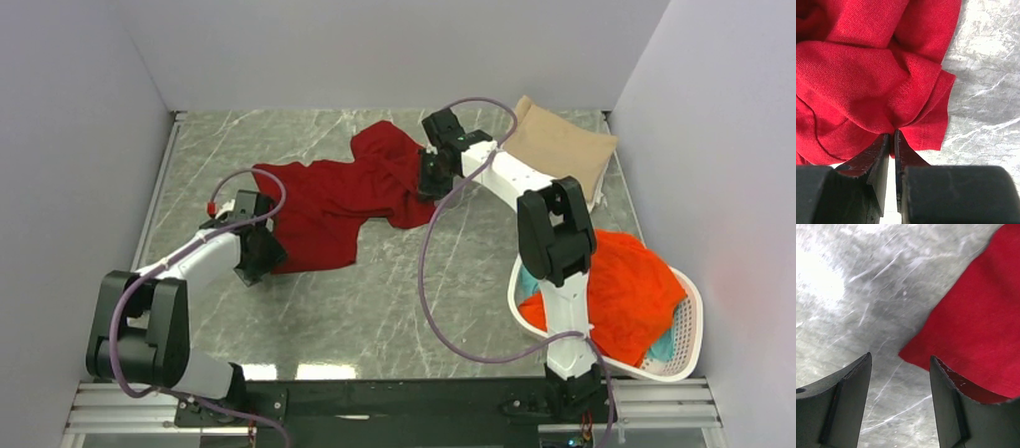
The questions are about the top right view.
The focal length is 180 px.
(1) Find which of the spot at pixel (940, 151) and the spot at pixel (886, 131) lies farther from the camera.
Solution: The spot at pixel (940, 151)
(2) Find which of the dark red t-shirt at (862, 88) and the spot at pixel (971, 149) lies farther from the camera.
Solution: The spot at pixel (971, 149)
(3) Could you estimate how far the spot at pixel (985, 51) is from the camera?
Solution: 13.7 cm
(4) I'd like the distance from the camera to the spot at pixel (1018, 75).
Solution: 13.8 cm
